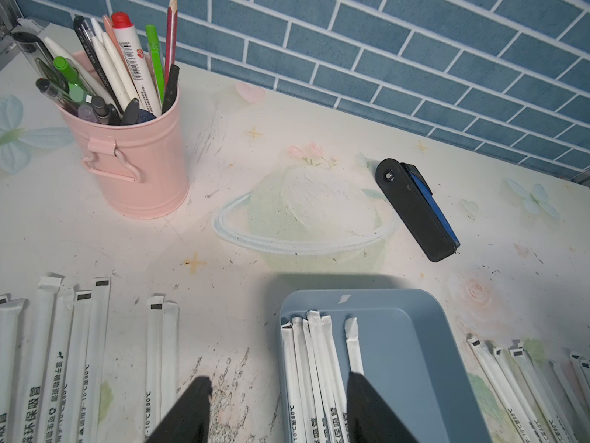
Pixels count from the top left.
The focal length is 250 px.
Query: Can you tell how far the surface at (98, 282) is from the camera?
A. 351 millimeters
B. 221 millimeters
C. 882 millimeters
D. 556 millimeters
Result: B
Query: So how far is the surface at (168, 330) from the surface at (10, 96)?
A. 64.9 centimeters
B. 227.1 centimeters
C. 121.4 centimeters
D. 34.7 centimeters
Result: D
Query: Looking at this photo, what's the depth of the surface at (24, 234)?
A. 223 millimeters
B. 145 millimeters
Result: A
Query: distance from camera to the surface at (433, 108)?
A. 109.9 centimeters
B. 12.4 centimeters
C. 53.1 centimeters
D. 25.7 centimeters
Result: C
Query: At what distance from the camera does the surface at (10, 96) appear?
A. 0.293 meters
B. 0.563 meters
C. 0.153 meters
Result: A
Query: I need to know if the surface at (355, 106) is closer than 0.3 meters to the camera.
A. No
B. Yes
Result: A
